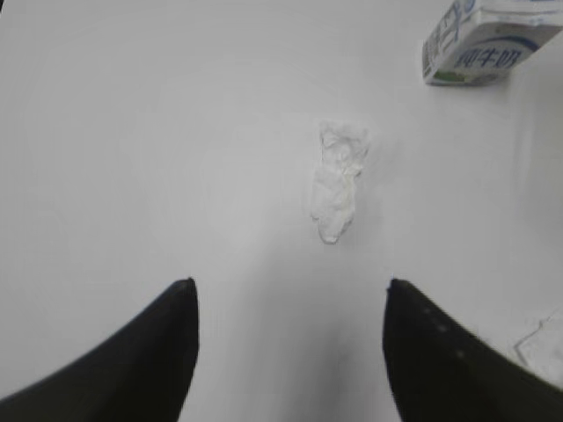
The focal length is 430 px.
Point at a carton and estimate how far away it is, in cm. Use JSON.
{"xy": [483, 43], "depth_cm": 31.4}
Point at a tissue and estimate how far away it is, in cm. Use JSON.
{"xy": [337, 180], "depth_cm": 35.1}
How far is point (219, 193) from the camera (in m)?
0.369
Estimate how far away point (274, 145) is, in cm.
37.4
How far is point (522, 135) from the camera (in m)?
0.374
